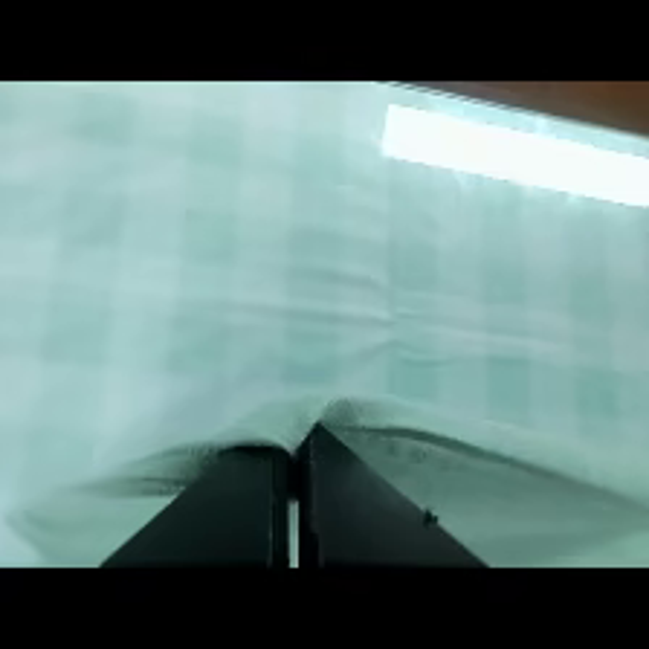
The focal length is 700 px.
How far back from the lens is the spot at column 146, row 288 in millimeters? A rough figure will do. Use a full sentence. Seen from the camera, the spot at column 146, row 288 lies at a depth of 459 mm.
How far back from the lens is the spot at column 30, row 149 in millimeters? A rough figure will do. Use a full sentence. Seen from the camera, the spot at column 30, row 149 lies at a depth of 463 mm.
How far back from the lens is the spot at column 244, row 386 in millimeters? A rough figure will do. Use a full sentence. Seen from the camera, the spot at column 244, row 386 lies at a depth of 460 mm.
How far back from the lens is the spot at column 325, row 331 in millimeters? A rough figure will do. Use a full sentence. Seen from the camera, the spot at column 325, row 331 lies at a depth of 487 mm.
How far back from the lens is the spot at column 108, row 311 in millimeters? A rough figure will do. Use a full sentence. Seen from the camera, the spot at column 108, row 311 lies at a depth of 448 mm.
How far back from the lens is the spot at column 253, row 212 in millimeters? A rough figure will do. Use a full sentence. Seen from the camera, the spot at column 253, row 212 lies at a depth of 498 mm.
